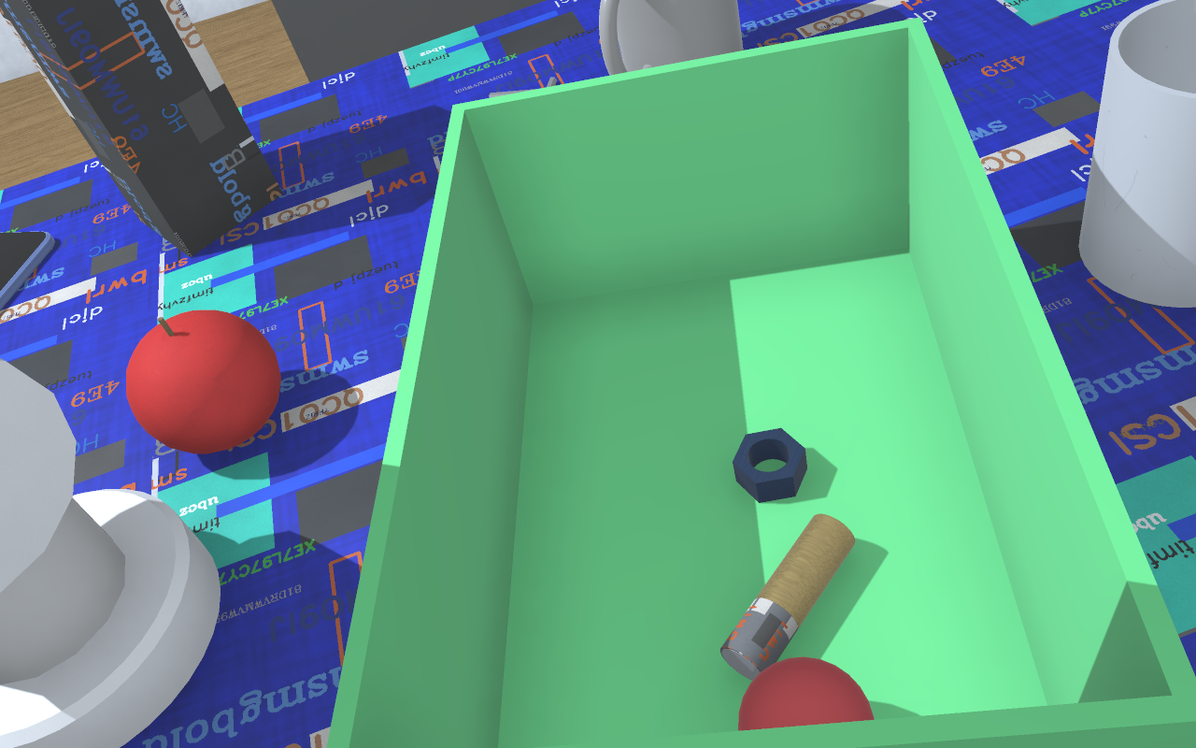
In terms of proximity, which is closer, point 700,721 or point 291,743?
point 700,721

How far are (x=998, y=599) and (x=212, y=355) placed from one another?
346 millimetres

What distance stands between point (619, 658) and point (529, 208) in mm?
214

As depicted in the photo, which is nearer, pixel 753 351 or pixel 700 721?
pixel 700 721

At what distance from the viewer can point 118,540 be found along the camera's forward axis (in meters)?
0.436

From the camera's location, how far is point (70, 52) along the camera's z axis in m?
0.539

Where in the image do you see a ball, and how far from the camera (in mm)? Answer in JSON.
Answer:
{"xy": [802, 696], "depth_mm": 316}

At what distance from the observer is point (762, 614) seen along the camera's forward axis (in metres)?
0.364

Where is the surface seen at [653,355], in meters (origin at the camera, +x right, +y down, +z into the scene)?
(0.026, -0.009, 0.488)

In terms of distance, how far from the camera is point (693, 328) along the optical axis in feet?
1.624

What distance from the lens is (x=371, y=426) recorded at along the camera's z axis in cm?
50.0

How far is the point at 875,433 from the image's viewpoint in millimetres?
430

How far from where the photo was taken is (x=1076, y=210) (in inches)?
19.62

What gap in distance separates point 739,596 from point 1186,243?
0.233 meters

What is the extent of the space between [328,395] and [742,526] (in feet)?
0.749

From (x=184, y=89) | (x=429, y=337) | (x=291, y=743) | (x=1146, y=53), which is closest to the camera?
(x=429, y=337)

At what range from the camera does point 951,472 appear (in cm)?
40.9

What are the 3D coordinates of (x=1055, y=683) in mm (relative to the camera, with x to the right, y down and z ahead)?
(144, 97, 325)
